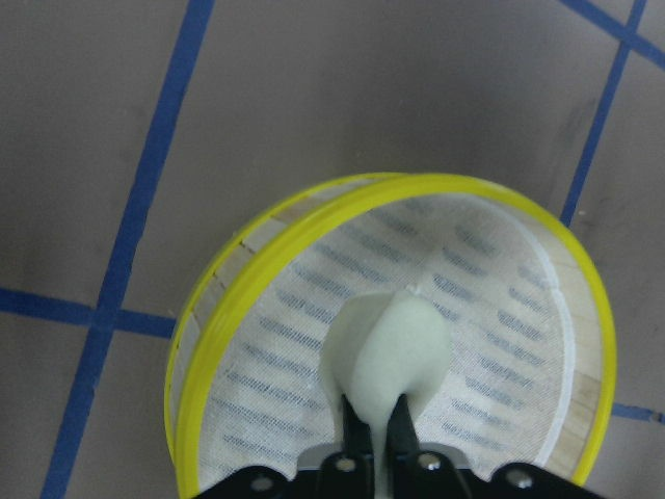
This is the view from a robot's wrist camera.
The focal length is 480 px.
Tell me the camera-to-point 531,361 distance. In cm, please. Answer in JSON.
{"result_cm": 26.7}
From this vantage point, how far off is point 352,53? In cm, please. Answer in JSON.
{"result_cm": 23.6}
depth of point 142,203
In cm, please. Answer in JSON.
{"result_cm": 21.2}
